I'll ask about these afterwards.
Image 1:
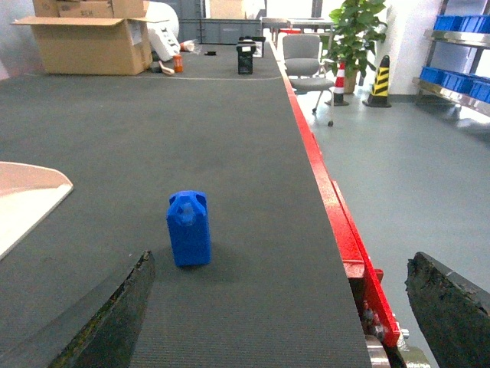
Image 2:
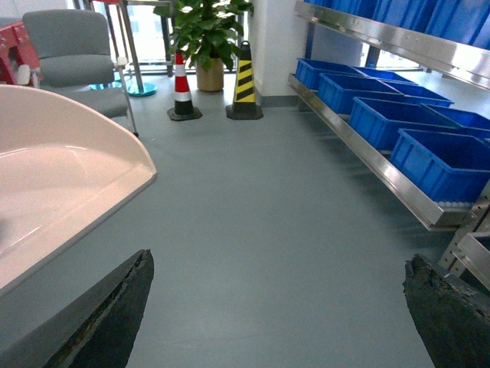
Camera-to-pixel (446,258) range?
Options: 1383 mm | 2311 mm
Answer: 1383 mm
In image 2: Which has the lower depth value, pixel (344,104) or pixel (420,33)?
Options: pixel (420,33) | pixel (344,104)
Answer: pixel (420,33)
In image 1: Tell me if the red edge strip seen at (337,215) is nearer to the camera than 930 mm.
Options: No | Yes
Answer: Yes
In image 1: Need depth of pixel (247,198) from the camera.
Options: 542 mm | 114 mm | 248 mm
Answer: 542 mm
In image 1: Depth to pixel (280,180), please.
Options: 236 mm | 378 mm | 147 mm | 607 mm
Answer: 607 mm
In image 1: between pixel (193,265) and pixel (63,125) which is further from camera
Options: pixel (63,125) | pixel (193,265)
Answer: pixel (63,125)
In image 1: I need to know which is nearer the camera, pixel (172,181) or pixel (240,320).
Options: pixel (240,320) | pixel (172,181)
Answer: pixel (240,320)
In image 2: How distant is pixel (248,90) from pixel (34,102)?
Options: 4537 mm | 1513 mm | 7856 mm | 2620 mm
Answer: 2620 mm
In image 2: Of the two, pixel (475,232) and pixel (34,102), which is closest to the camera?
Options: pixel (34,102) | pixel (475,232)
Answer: pixel (34,102)
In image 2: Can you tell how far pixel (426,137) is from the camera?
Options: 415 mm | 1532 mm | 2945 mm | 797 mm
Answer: 1532 mm
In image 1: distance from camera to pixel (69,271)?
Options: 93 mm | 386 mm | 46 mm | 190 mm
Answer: 386 mm
